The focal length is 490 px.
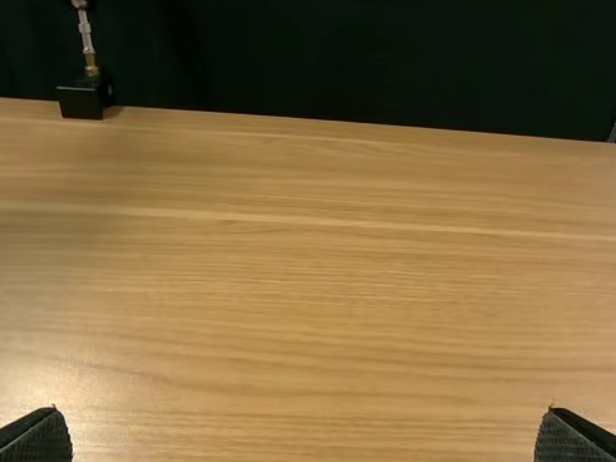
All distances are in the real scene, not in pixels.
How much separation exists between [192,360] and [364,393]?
102 millimetres

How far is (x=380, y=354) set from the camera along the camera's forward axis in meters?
0.30

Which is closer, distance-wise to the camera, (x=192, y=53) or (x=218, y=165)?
(x=218, y=165)

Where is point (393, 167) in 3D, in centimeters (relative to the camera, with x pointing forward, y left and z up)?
(52.1, -9.0, 6.6)

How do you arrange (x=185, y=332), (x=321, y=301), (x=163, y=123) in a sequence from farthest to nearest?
(x=163, y=123), (x=321, y=301), (x=185, y=332)

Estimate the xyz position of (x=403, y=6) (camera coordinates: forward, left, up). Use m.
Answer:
(0.732, -0.140, 0.328)

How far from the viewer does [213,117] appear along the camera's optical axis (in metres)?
0.59

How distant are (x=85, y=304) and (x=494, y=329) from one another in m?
0.27

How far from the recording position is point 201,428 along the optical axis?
9.71 inches

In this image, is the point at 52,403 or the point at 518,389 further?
the point at 518,389

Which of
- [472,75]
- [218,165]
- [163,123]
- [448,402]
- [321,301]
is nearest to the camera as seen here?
[448,402]

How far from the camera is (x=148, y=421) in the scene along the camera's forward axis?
9.74 inches

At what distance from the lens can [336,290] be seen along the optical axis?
34.8 centimetres

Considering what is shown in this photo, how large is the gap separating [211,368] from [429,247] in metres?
0.21

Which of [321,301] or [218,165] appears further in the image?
[218,165]

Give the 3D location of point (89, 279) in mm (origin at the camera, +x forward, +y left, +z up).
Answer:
(334, 152, -34)

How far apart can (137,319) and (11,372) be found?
0.245 ft

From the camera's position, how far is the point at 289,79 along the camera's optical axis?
785 millimetres

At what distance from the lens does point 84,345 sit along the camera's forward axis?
285 mm

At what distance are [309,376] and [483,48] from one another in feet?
2.19

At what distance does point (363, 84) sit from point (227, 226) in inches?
18.89

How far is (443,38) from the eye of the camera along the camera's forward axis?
75.8 centimetres

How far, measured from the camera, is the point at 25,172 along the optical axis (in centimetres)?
44.6
